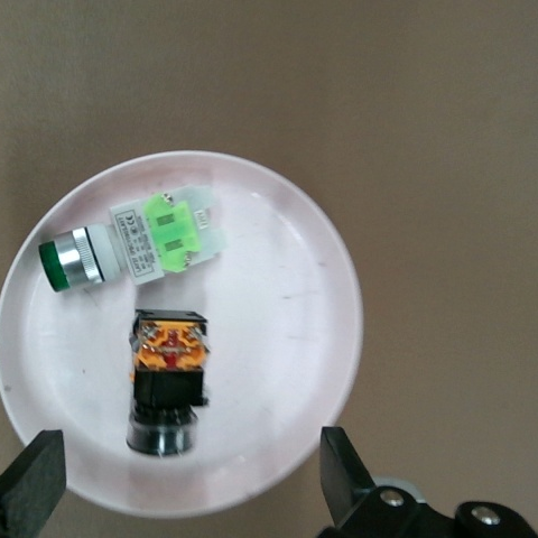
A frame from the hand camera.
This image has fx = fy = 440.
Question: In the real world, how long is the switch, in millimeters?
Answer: 68 millimetres

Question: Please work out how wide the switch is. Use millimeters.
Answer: 32 millimetres

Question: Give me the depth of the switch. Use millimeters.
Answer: 202 millimetres

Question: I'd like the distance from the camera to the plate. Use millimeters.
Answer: 248 millimetres

